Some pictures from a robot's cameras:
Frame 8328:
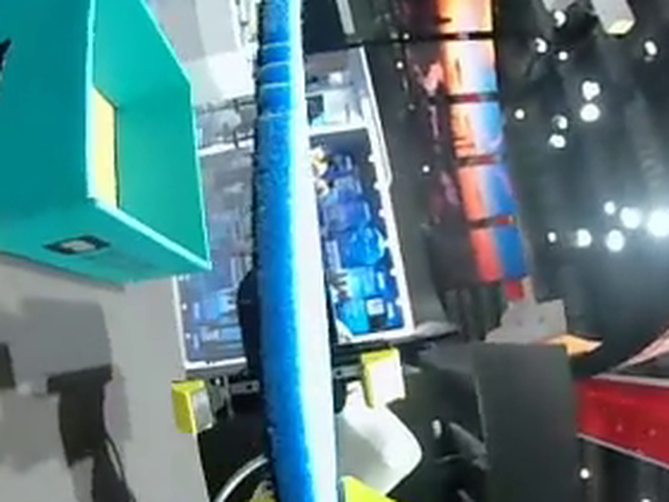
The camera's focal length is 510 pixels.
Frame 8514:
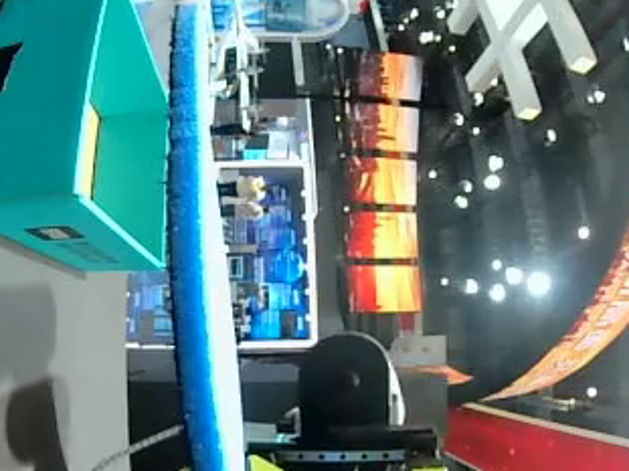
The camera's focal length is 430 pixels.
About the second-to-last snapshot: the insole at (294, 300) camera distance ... 0.2ft
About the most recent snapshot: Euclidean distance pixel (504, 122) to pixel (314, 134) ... 9.4ft
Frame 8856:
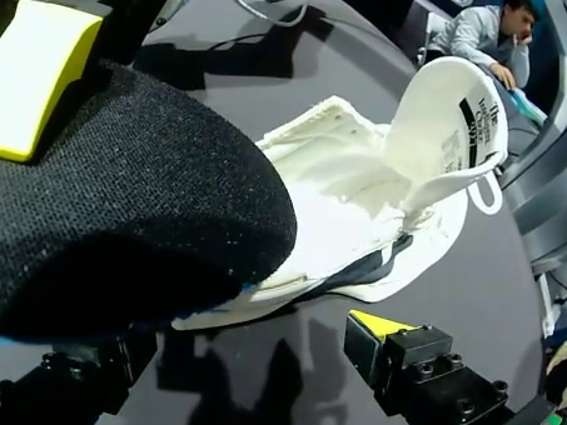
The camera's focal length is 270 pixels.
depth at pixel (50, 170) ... 0.1ft
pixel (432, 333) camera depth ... 0.2ft
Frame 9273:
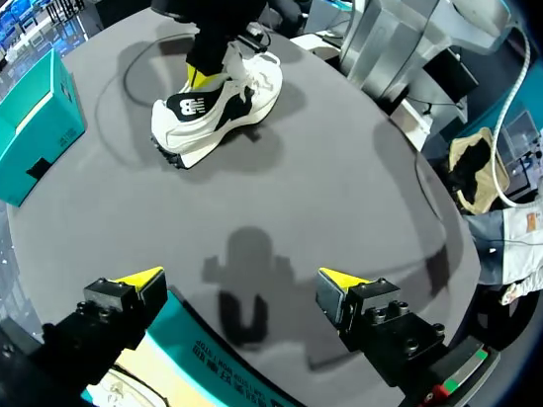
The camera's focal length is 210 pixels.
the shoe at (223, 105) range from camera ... 0.9ft
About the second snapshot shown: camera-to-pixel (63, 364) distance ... 1.7ft
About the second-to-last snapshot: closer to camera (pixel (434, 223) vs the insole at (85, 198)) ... the insole at (85, 198)
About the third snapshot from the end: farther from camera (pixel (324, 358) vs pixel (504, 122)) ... pixel (504, 122)
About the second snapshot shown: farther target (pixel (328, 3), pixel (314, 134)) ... pixel (314, 134)
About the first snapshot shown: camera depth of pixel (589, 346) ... 17.3ft
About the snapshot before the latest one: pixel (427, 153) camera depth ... 0.4ft
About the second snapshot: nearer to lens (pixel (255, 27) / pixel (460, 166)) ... pixel (255, 27)
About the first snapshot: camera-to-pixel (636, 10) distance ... 13.8ft
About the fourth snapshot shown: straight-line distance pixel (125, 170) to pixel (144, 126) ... 0.3ft
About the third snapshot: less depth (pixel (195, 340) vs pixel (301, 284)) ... pixel (301, 284)
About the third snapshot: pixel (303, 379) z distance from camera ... 0.5ft
